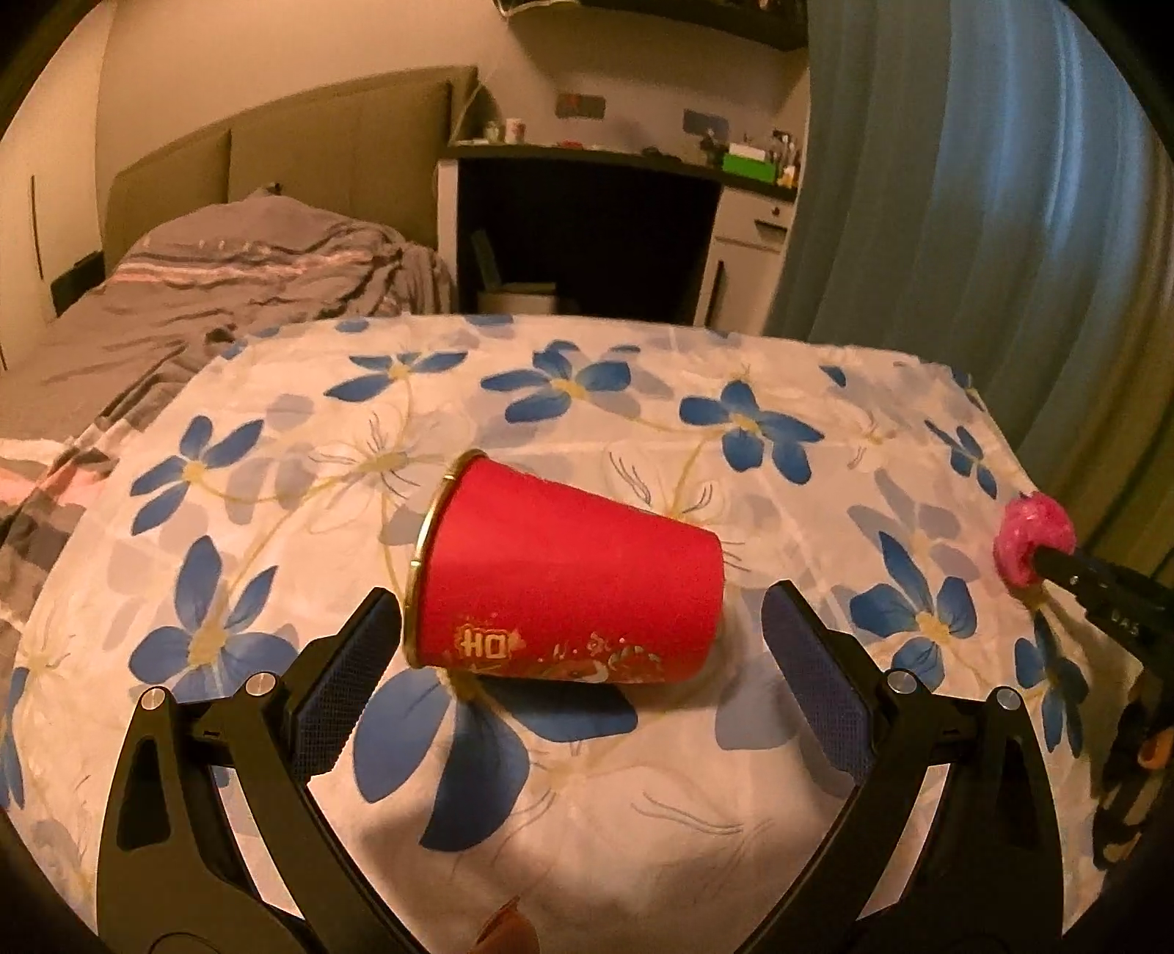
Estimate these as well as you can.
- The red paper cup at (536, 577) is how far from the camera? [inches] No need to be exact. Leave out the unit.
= 4
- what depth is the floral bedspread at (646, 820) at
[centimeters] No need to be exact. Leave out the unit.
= 11
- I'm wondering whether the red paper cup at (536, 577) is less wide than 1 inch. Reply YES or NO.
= NO
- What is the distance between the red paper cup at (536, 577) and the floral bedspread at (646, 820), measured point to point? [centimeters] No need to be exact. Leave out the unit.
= 9
